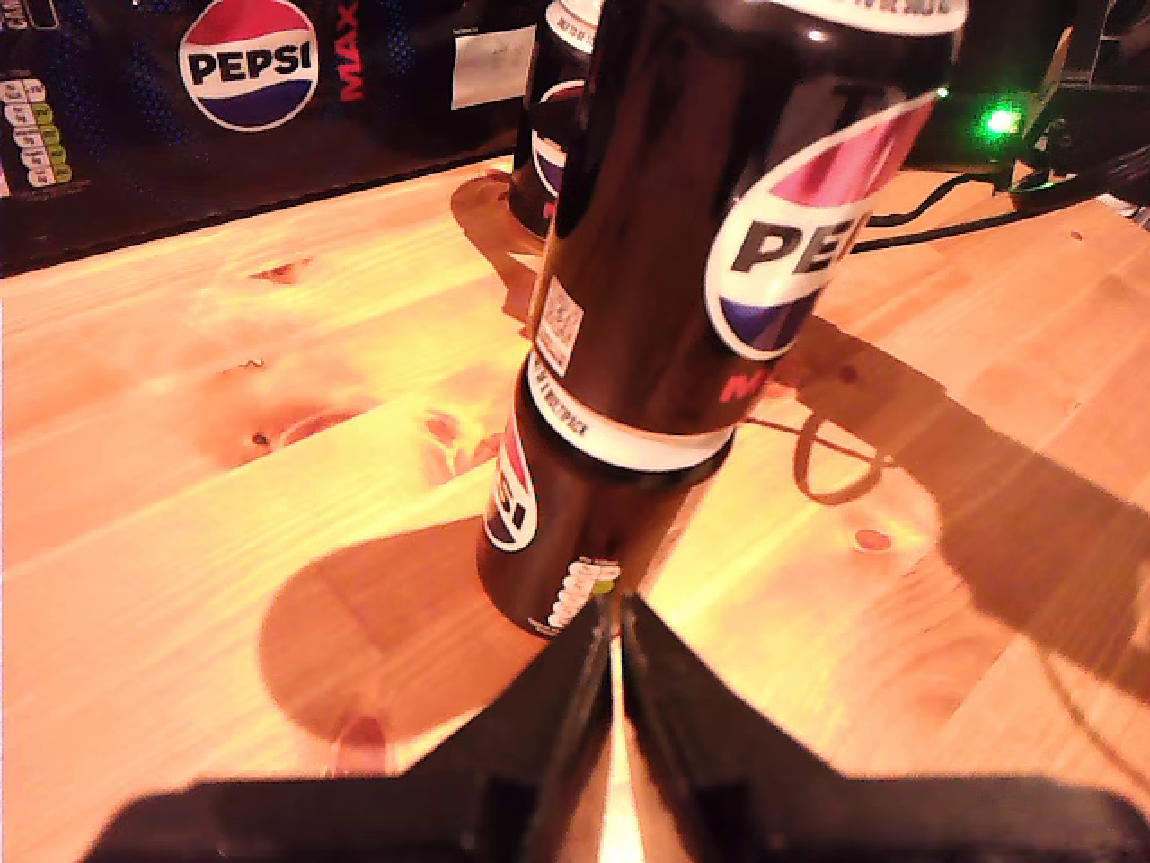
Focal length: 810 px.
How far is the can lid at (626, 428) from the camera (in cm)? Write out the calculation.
Real span ~ 5.0 cm
Edge pixels: (530, 392), (707, 459)
Span in the image = sqrt((707 - 530)**2 + (459 - 392)**2) = 189 px
Depth = focal length * real span / span in the image = 810 * 5.0 / 189 = 21.4 cm
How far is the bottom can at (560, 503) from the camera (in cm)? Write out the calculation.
Real span ~ 5.7 cm
Edge pixels: (495, 478), (668, 545)
Span in the image = sqrt((668 - 495)**2 + (545 - 478)**2) = 186 px
Depth = focal length * real span / span in the image = 810 * 5.7 / 186 = 24.8 cm
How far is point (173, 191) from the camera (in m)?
0.354
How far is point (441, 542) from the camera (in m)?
0.301
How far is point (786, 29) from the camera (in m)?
0.126
